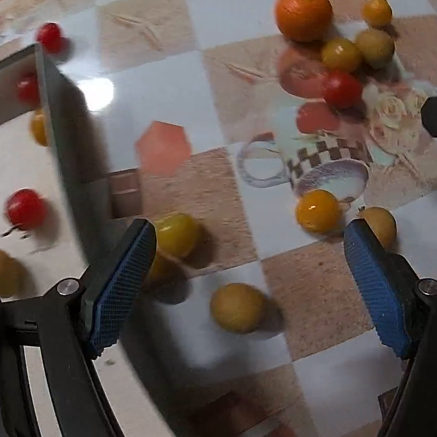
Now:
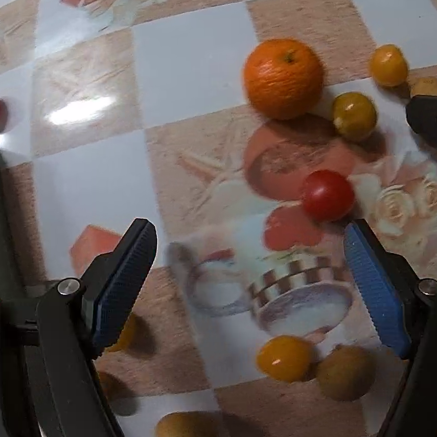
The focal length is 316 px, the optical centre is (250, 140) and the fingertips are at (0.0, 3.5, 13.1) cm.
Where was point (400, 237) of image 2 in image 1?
[398, 129]
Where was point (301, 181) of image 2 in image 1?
[321, 85]
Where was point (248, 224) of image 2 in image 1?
[284, 113]
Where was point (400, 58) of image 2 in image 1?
[386, 4]
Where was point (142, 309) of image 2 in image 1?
[200, 185]
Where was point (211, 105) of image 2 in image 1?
[250, 34]
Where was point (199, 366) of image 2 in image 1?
[248, 237]
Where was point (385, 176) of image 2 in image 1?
[382, 84]
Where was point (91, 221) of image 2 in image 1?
[156, 118]
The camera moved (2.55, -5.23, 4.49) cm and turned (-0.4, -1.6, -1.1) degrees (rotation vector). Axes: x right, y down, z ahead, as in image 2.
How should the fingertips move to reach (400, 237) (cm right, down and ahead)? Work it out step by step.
Same point in image 1: (398, 129)
Lens distortion: too large to triangulate
Depth by eye ≈ 13.4 cm
Right of the camera ≈ 7.2 cm
Down from the camera ≈ 4.7 cm
Offset = (right, down, depth) - fingertips = (7.2, 4.7, 13.4) - (0.0, 3.5, 13.1) = (7.2, 1.2, 0.3) cm
Between the fingers? no
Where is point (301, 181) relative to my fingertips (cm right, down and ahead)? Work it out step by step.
Same point in image 1: (321, 85)
Lens distortion: small
Without the rotation = (321, 85) rotated by (0.4, 1.6, 1.1) degrees = (331, 84)
Shift in y = 84 - 181 = -97 px
Pixels from centre = 84 - 140 = -56 px
Depth = (focal length · move down - pixels from centre · move ahead) / shift = (316 · (-5.23) - (-56) · 4.49) / (-97) = (-1652.68 - (-251.44)) / (-97) = -1401.24 / (-97) = 14.4 cm
Right of the camera = (x - centre x) · depth / focal length = (301 - 250) · 14.4 / 316 = 2.3 cm
Down from the camera = (y - centre y) · depth / focal length = (181 - 140) · 14.4 / 316 = 1.9 cm
Offset = (right, down, depth) - fingertips = (2.3, 1.9, 14.4) - (0.0, 3.5, 13.1) = (2.3, -1.6, 1.3) cm
Between the fingers? no
